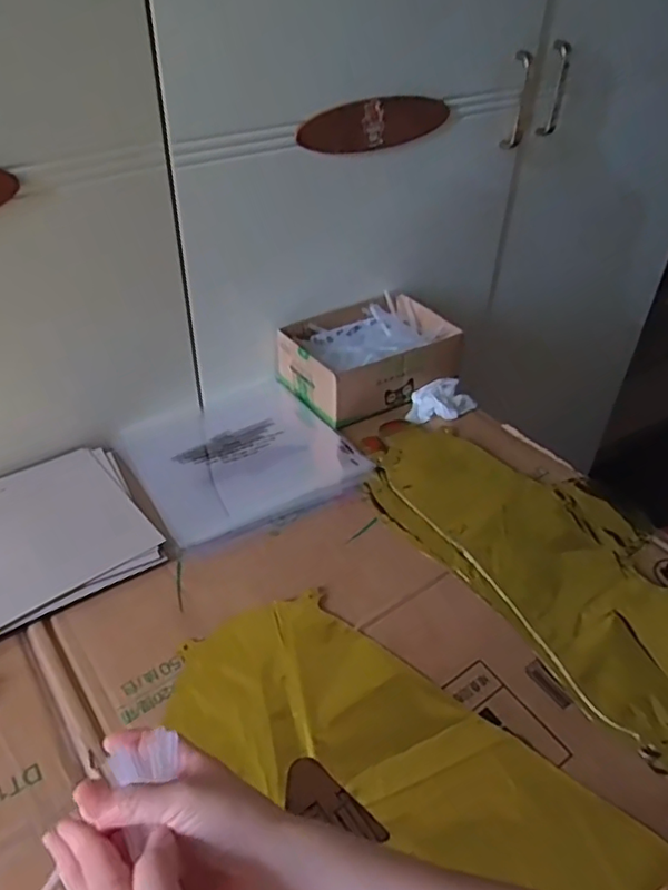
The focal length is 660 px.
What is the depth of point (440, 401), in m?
0.76
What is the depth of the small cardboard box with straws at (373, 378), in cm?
79.2
